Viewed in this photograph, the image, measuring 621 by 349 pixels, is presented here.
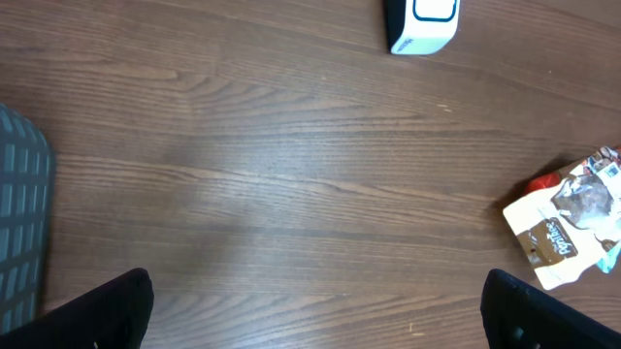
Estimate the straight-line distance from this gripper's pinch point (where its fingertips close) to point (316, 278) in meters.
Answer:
0.368

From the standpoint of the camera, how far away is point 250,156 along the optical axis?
16.92 inches

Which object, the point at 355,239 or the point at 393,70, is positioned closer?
the point at 355,239

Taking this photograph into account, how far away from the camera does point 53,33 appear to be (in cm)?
37.4

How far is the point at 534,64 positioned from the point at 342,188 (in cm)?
45.4

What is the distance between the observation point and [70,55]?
1.237ft

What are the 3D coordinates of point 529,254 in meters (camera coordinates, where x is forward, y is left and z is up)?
(0.489, -0.339, -0.125)

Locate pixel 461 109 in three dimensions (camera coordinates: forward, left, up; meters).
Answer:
(0.533, -0.252, 0.112)

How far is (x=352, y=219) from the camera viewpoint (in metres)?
0.466

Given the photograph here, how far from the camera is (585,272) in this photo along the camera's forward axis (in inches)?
23.23

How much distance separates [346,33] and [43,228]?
0.468 meters

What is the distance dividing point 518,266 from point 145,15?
0.698 meters

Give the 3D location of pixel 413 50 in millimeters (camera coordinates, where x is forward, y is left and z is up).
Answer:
(494, -159, 196)

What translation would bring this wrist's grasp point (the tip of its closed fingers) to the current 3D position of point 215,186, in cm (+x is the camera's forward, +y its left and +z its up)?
(32.0, 12.7, 1.9)

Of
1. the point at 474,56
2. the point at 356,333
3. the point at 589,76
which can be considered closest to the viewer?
the point at 356,333

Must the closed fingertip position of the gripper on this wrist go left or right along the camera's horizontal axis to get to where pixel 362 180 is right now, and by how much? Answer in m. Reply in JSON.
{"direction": "right", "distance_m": 0.075}

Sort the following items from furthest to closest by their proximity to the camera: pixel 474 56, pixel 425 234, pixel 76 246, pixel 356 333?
pixel 474 56
pixel 425 234
pixel 356 333
pixel 76 246

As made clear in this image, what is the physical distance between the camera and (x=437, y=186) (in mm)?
510

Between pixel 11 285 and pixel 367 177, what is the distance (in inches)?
16.43

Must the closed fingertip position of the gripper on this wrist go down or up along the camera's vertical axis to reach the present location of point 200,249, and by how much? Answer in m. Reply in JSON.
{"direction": "down", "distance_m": 0.062}

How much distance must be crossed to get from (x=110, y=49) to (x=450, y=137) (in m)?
0.509

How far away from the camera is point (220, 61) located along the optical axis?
0.426 m

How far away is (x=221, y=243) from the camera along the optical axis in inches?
16.25

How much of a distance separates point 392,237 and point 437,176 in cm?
12.6

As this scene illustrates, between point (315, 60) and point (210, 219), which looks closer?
point (210, 219)

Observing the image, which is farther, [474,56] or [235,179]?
[474,56]

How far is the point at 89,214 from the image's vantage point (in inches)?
14.68
